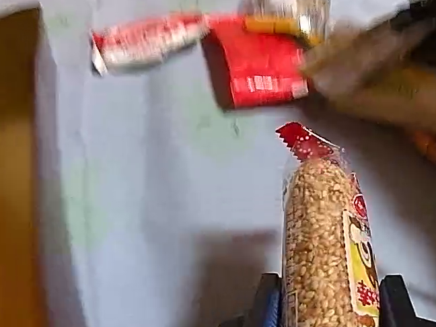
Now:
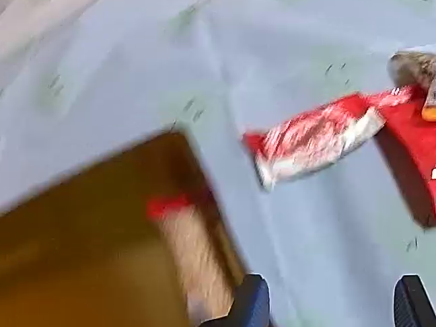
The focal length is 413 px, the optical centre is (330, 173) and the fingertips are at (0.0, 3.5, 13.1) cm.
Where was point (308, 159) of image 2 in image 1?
[136, 51]
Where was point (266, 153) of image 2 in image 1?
[103, 44]
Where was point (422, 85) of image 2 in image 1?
[256, 11]
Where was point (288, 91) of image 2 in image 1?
[143, 12]
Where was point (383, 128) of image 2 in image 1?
[209, 34]
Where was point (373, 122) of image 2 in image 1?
[200, 28]
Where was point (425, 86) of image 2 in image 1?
[257, 9]
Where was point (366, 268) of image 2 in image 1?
[157, 138]
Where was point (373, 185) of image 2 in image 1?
[188, 77]
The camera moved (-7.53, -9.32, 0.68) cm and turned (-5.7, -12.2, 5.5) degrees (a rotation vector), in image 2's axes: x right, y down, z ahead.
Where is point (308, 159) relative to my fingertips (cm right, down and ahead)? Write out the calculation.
In image 1: (136, 51)
Lens distortion: too large to triangulate
Depth ≈ 27.0 cm
Right of the camera = (x - centre x) × depth / focal length = (308 - 330) × 27.0 / 413 = -1.4 cm
Down from the camera = (y - centre y) × depth / focal length = (159 - 173) × 27.0 / 413 = -0.9 cm
Offset = (right, down, depth) - fingertips = (-1.4, -0.9, 27.0) - (0.0, 3.5, 13.1) = (-1.4, -4.4, 13.9) cm
Between the fingers? no
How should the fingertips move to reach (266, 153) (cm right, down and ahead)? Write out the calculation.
In image 1: (103, 44)
Lens distortion: too large to triangulate
Depth ≈ 27.0 cm
Right of the camera = (x - centre x) × depth / focal length = (266 - 330) × 27.0 / 413 = -4.2 cm
Down from the camera = (y - centre y) × depth / focal length = (153 - 173) × 27.0 / 413 = -1.3 cm
Offset = (right, down, depth) - fingertips = (-4.2, -1.3, 27.0) - (0.0, 3.5, 13.1) = (-4.2, -4.8, 13.9) cm
Between the fingers? no
